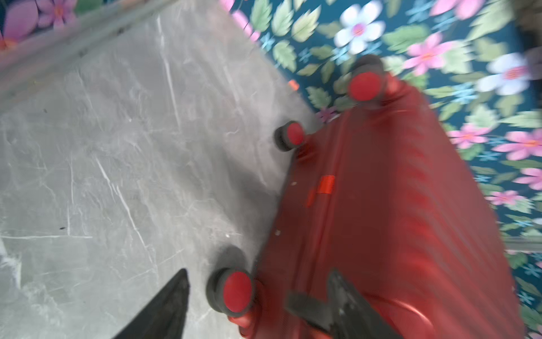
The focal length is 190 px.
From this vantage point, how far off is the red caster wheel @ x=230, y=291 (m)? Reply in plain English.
The z-distance from the camera to the red caster wheel @ x=230, y=291 is 0.247 m.
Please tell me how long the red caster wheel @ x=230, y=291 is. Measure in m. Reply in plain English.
Tip to tip, the red caster wheel @ x=230, y=291 measures about 0.072 m.
